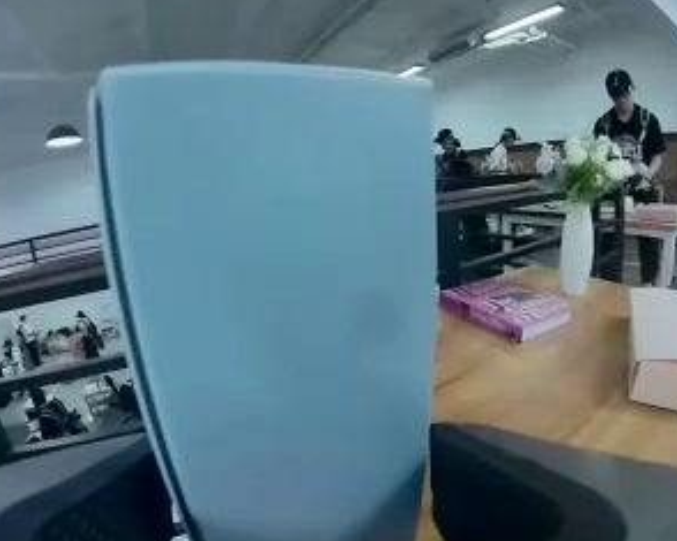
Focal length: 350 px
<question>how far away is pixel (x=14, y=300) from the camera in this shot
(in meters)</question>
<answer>0.515 m.</answer>
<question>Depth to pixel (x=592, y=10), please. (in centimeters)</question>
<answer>353.5 cm.</answer>
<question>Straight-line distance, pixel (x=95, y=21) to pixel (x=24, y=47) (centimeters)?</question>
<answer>98.7 cm.</answer>
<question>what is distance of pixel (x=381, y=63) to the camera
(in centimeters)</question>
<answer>578.1 cm.</answer>
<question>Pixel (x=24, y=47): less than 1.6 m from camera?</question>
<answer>Nope.</answer>
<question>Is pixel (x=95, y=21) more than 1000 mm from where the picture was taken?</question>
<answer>Yep.</answer>
